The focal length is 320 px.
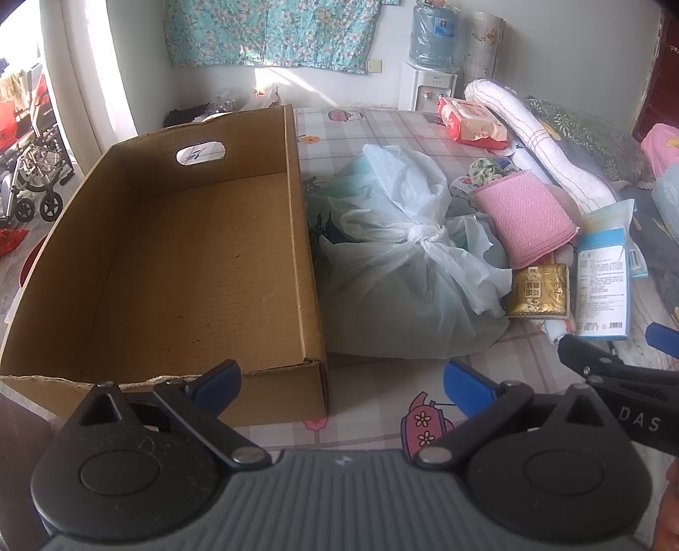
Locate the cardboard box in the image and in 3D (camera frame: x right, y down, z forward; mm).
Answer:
(191, 263), at (-188, -33, 360)

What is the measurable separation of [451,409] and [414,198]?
0.679 feet

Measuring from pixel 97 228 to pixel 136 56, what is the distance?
4.963ft

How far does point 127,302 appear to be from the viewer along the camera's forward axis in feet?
1.058

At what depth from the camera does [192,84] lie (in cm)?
152.2

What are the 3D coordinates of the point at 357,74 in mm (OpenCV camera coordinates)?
(88, -1319, 1613)

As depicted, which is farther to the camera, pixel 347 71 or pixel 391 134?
pixel 347 71

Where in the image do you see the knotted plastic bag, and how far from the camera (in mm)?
(403, 271), 263 mm

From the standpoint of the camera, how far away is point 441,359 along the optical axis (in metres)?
0.292

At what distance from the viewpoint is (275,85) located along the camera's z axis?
1.644 meters

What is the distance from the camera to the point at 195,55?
4.405 ft

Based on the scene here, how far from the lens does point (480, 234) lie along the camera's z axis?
27.2 centimetres

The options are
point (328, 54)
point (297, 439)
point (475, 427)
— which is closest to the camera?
point (475, 427)

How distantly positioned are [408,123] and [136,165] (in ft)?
1.782

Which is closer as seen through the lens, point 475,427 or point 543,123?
point 475,427

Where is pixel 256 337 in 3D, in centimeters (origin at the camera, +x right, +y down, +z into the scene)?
(-8.6, 4.7, 30.2)

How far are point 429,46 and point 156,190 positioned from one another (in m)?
1.643

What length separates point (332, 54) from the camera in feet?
4.909

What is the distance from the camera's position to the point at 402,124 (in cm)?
61.4
